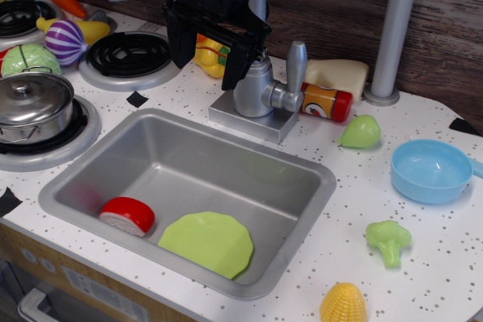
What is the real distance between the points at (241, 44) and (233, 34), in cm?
2.0
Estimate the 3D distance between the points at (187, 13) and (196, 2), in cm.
2.2
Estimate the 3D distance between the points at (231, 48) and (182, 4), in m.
0.06
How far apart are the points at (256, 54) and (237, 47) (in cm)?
1.8
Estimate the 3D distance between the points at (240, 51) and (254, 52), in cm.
1.3
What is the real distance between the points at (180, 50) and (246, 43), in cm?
6.9
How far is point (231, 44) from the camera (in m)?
0.44
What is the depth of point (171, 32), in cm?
44.8
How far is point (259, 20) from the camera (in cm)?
42.5
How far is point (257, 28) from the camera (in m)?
0.42
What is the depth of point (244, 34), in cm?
42.7
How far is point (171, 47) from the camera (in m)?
0.46
